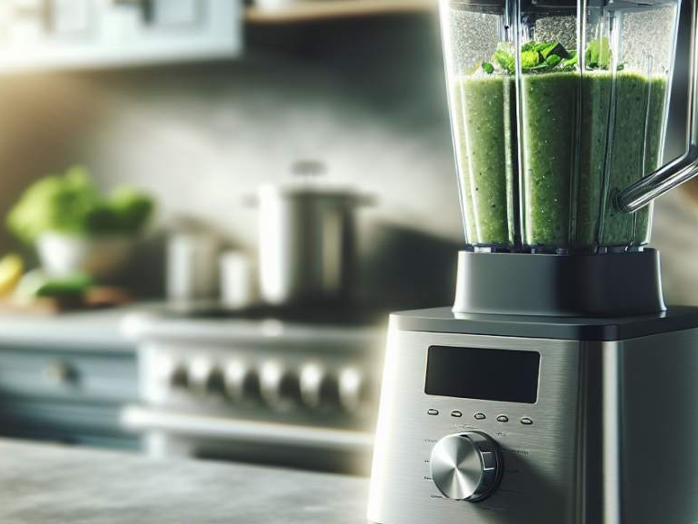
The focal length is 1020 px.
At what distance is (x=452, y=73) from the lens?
797 mm

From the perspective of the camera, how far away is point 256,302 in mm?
2378

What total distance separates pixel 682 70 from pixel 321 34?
0.86m

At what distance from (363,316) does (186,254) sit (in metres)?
0.63

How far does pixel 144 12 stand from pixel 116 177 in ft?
2.20

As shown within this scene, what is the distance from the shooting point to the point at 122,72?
276 cm

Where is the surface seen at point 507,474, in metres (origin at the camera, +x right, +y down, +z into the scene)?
(0.10, 0.13, 0.64)

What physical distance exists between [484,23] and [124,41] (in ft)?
5.51

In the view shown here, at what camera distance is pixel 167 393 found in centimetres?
202

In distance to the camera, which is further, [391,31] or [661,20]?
[391,31]

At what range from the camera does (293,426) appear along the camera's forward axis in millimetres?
1916

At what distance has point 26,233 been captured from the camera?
2.67 meters

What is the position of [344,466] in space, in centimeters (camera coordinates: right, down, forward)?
(-1, 38, 188)

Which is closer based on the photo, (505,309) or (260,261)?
(505,309)

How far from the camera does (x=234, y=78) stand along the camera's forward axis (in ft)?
8.75

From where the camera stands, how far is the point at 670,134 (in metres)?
2.23

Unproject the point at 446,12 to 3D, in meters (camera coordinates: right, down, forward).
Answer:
(0.08, -0.19, 0.80)

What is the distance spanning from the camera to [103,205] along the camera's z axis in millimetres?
2590

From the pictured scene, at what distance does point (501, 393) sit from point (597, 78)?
246 mm

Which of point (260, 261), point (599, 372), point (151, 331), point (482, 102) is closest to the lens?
point (599, 372)

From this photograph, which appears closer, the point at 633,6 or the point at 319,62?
the point at 633,6

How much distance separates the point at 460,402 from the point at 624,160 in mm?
226

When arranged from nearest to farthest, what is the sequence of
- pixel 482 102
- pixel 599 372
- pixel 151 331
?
pixel 599 372 → pixel 482 102 → pixel 151 331
